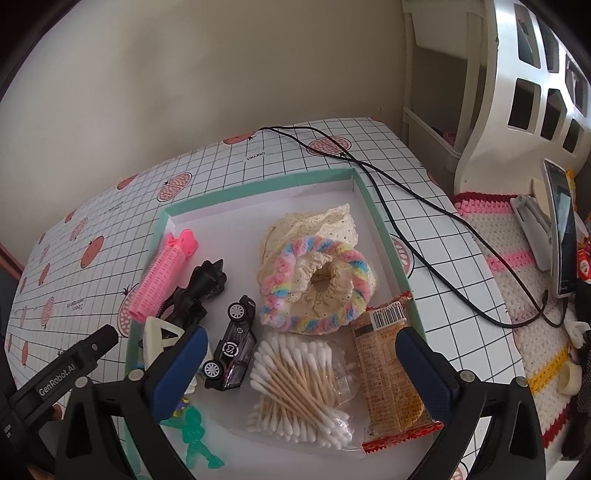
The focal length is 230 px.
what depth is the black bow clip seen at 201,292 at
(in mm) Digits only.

171

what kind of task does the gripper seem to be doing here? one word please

picking

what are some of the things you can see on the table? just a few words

cotton swabs, scrunchies, toy car, snack packet

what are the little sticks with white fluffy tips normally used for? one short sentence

they're used for cleaning small areas or dabbing on makeup.

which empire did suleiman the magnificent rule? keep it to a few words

the ottoman empire

